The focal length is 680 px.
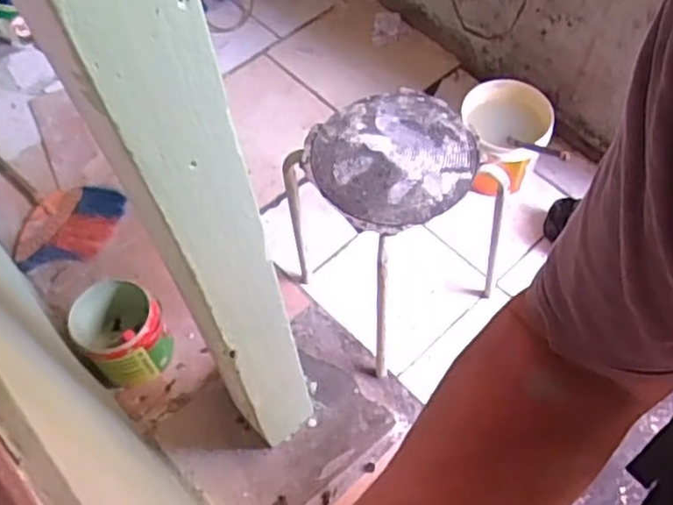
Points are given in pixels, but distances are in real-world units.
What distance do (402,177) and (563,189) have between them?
709 millimetres

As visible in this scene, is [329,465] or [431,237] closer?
[329,465]

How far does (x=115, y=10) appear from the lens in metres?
0.46

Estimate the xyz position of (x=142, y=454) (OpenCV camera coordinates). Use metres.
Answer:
(-0.340, 0.354, 1.218)

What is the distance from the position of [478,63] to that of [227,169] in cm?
139.0

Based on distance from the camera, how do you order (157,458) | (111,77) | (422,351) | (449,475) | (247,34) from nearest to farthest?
(449,475) → (111,77) → (157,458) → (422,351) → (247,34)

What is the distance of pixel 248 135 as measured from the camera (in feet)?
5.70

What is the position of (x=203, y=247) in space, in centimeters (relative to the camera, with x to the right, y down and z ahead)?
(-13.6, -0.5, 70.8)

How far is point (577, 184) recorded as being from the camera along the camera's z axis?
166.2 centimetres

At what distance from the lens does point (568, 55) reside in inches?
62.18

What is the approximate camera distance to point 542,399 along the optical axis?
13.59 inches

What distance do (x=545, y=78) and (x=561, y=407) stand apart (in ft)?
4.86

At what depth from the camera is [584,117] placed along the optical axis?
65.37 inches

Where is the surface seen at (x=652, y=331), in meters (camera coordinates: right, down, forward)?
(0.141, 0.035, 0.295)

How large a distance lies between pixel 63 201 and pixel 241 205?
1084 millimetres

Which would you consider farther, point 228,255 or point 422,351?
point 422,351

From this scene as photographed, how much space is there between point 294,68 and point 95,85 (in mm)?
1455

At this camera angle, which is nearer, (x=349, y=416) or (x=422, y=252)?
(x=349, y=416)

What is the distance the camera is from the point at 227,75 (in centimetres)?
187.5

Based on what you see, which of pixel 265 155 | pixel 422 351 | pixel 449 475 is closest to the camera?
pixel 449 475

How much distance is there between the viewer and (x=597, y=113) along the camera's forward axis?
5.323 ft

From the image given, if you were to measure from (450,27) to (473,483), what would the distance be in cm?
171.6

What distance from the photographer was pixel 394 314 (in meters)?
1.45
